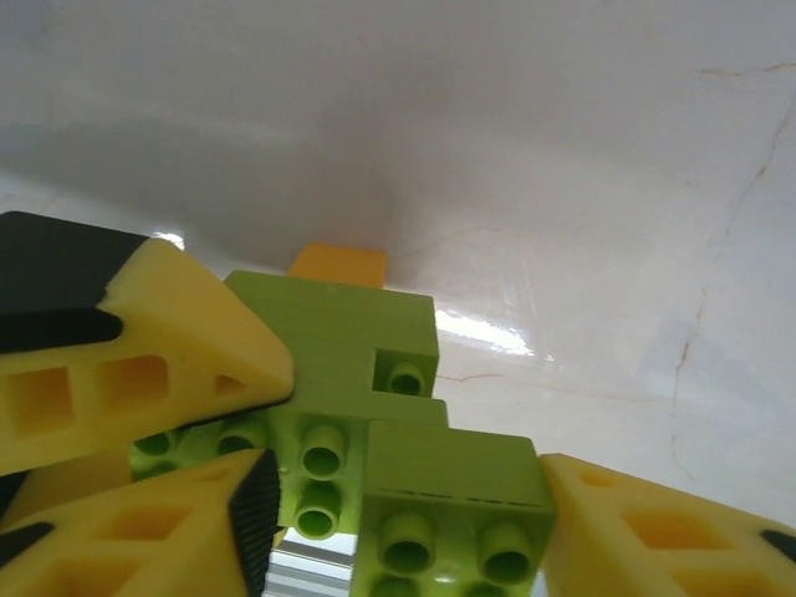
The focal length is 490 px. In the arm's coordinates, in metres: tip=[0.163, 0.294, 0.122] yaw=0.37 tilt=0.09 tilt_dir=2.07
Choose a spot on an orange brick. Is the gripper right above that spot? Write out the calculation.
Orange brick: at (336, 264)
Spot straight below the gripper: (402, 473)
Gap right in the image ~ -0.025 m
Gap up in the image ~ 0.014 m
Image right, in the arm's axes = (cos(yaw), sin(yaw)) = (cos(0.37), sin(0.37)) = (0.932, 0.362)
Image up, in the arm's axes = (-sin(yaw), cos(yaw)) = (-0.362, 0.932)
Move = gap right * image right + gap up * image up = -0.025 * (0.932, 0.362) + 0.014 * (-0.362, 0.932) = (-0.028, 0.004) m
Target = tip + move = (0.163, 0.294) + (-0.028, 0.004) = (0.135, 0.298) m
Length of the move = sqrt((-0.028)**2 + 0.004**2) = 0.028 m
Lined up (within 0.02 m)? 0.028 >= 0.02, so no
